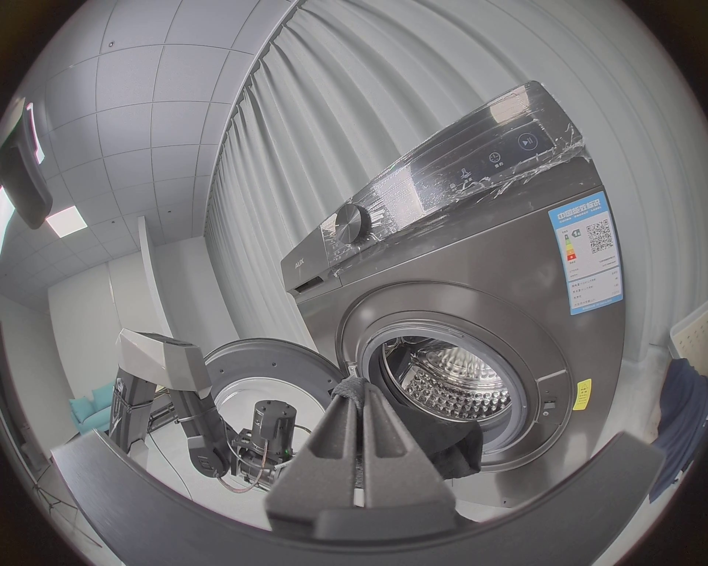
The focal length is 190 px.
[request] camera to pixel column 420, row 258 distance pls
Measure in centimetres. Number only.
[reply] 23.6
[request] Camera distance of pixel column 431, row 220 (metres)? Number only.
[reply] 0.207
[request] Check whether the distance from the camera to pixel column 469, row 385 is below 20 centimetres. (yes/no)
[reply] No.
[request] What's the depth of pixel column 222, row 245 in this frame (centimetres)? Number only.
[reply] 266.1
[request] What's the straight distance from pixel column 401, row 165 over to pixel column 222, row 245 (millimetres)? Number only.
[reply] 3300
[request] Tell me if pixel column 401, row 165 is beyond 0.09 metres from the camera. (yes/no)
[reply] Yes.
